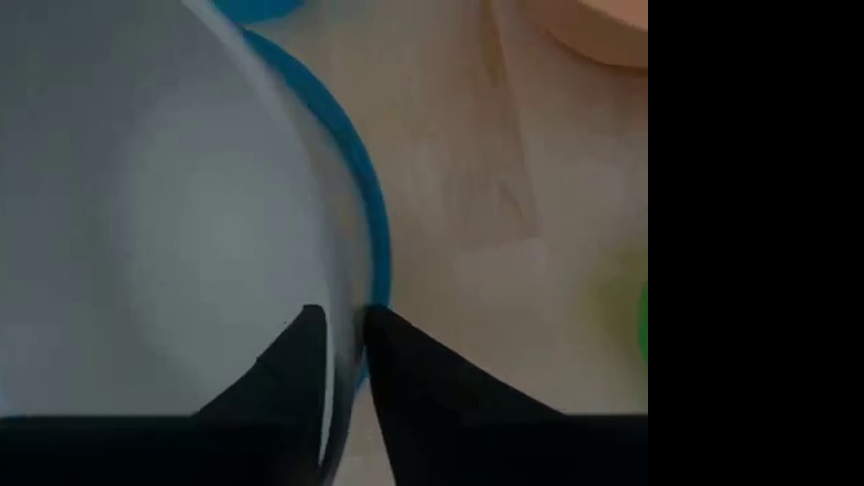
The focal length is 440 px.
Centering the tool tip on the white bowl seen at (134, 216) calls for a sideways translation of 3.1in left.
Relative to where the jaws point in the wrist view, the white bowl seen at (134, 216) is 0.4in up.
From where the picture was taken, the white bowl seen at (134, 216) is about 6.6in away.
